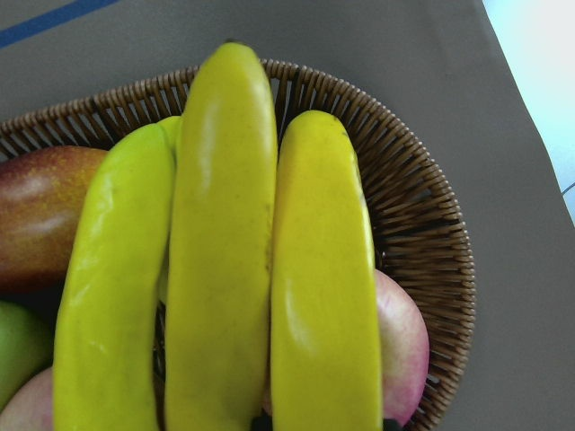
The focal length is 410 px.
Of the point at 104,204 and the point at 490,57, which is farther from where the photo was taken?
the point at 490,57

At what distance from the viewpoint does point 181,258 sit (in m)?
0.143

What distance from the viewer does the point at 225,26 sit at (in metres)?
0.255

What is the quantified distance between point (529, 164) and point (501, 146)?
0.79 inches

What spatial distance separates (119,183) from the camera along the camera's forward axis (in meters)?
0.157

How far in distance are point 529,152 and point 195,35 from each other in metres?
0.217

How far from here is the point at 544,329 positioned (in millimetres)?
250

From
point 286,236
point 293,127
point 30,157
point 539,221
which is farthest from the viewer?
point 539,221

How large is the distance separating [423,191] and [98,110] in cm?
17.5

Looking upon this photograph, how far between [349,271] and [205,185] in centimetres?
5.6

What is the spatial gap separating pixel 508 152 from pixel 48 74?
11.28 inches

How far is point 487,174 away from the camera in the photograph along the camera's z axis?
25.2 centimetres

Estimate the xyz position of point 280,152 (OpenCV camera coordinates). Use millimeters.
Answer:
(-3, -24, 161)

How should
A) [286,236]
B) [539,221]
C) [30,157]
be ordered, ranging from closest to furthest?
[286,236], [30,157], [539,221]

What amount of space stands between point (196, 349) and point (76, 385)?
4.4 centimetres

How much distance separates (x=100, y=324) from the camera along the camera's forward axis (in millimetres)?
147

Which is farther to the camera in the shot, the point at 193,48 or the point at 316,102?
the point at 193,48

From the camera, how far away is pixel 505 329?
25.0 cm

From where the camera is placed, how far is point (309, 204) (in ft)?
0.459

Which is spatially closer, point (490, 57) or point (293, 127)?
point (293, 127)

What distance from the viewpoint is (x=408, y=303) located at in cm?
18.8

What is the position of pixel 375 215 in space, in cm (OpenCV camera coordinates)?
(5.0, 0.1, 23.9)

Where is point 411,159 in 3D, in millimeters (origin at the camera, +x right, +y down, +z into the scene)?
(64, -28, 215)
